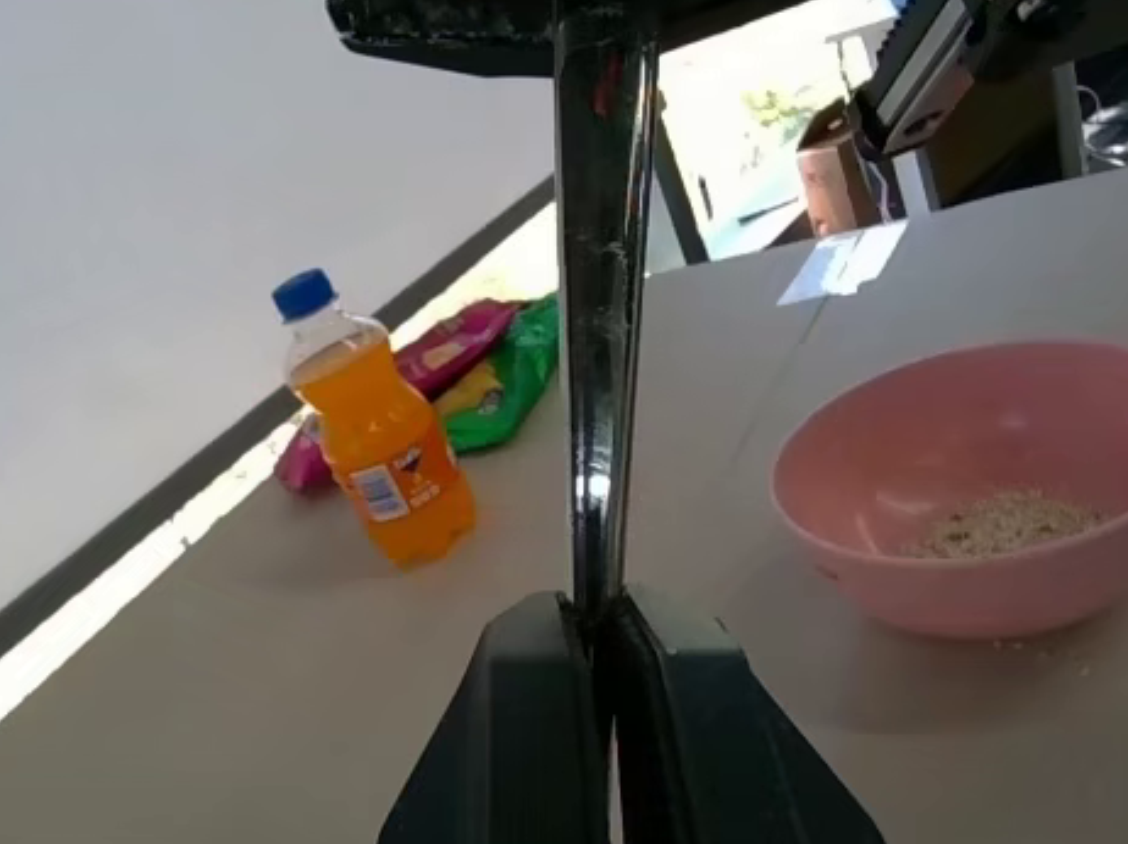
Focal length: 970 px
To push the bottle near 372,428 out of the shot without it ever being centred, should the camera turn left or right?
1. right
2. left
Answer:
1
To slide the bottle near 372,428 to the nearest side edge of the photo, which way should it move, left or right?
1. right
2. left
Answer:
2
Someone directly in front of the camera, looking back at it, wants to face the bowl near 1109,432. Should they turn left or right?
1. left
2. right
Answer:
1
